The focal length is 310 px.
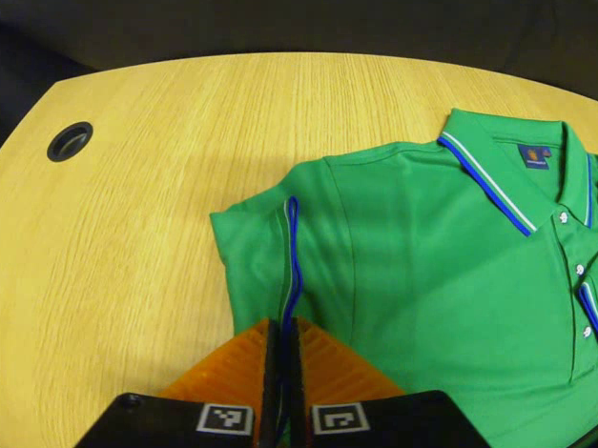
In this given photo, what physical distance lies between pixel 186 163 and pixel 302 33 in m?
0.20

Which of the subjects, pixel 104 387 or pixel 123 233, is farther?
pixel 123 233

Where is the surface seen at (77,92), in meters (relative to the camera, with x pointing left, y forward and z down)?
(0.264, 0.260, -0.171)

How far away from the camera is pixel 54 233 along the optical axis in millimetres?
174

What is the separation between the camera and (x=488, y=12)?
0.634 ft

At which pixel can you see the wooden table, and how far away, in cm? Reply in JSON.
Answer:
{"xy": [110, 233], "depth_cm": 17.7}

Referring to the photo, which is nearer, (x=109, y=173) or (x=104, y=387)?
(x=104, y=387)

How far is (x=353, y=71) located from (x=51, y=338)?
0.36 m

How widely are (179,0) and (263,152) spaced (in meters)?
0.20

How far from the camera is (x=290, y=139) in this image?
218 millimetres

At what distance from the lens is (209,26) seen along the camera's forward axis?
0.778ft

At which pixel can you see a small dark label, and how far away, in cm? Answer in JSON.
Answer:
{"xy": [535, 155], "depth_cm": 20.7}

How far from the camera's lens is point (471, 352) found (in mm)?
137

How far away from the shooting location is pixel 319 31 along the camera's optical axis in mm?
250

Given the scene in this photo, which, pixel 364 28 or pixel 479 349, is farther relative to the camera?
pixel 364 28

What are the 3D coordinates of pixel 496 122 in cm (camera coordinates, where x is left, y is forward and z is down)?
(-18.3, 22.2, -10.1)

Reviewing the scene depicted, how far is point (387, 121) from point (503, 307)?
0.593 feet

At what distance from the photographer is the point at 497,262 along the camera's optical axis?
6.45 inches

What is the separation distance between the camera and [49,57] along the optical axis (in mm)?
228
